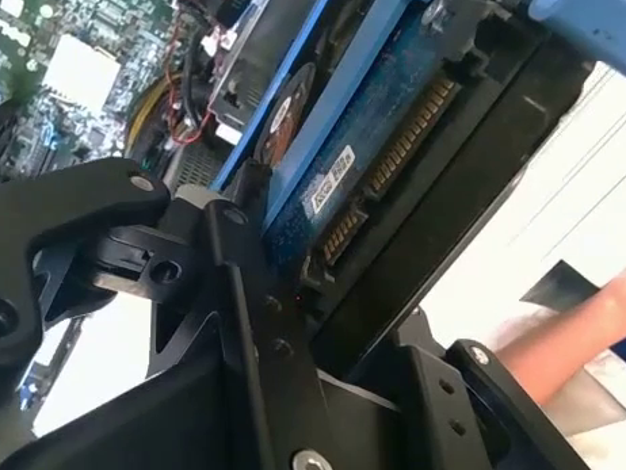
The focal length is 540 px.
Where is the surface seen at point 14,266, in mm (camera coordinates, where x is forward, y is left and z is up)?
(72, 42, -4)

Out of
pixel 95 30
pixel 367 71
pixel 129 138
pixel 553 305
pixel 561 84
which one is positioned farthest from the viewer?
pixel 553 305

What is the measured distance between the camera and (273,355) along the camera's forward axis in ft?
0.262

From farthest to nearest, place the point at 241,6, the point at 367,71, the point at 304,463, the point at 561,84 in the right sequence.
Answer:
the point at 241,6, the point at 367,71, the point at 561,84, the point at 304,463

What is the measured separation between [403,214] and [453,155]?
1.3 centimetres

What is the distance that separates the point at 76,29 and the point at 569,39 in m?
0.371

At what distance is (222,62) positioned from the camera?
311 millimetres

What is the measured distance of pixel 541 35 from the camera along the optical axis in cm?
8.5

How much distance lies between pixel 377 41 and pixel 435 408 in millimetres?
76

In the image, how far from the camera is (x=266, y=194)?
5.36 inches

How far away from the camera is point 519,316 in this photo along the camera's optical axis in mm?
702

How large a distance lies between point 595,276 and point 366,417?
0.666 meters

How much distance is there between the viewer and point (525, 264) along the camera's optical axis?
1.713ft

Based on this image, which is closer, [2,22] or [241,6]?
[241,6]

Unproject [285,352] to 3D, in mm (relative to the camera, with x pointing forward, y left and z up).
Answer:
(82, 4, -18)

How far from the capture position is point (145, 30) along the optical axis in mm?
372

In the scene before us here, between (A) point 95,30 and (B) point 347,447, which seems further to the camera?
(A) point 95,30

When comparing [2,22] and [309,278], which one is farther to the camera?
[2,22]

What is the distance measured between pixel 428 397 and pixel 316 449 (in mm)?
29

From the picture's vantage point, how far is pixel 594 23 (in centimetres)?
8.0

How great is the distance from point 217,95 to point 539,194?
328 millimetres

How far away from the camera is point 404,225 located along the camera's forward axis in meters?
0.098

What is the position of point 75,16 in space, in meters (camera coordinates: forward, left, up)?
(0.364, 0.167, 0.153)
